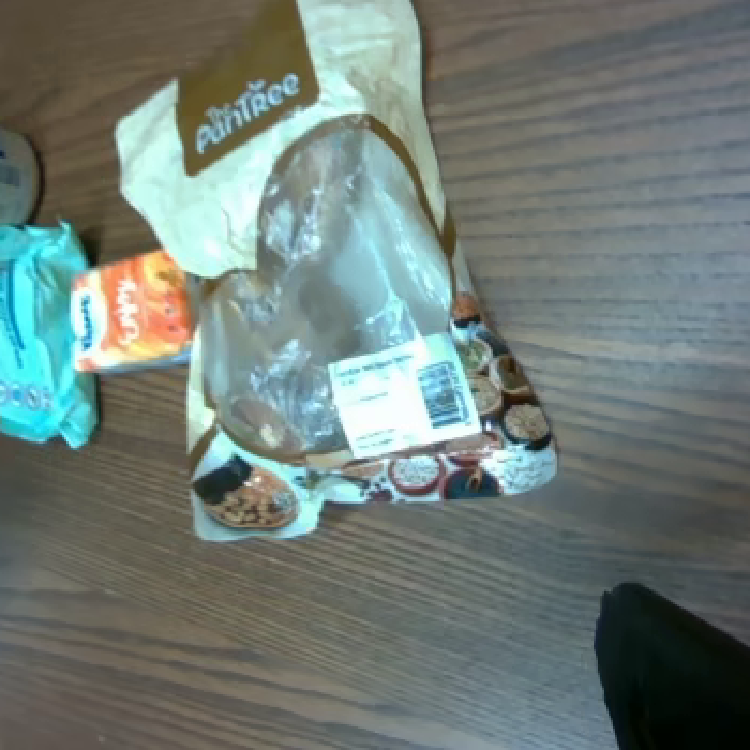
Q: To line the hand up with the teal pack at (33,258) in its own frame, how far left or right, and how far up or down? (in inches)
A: left 5.5 in, down 1.2 in
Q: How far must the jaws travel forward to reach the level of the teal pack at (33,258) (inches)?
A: roughly 10.9 in
